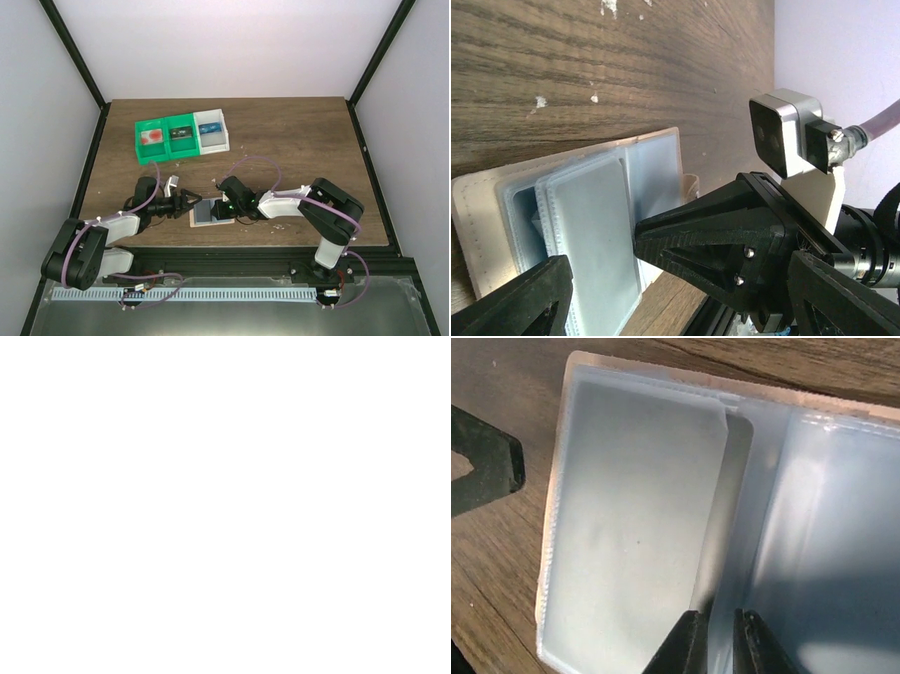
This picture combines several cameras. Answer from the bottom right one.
Operator: What is the current distance between the fingertips and the thin pocket leaf located at x=726, y=505 in centimeters? No need to be exact.
Robot: Approximately 3 cm.
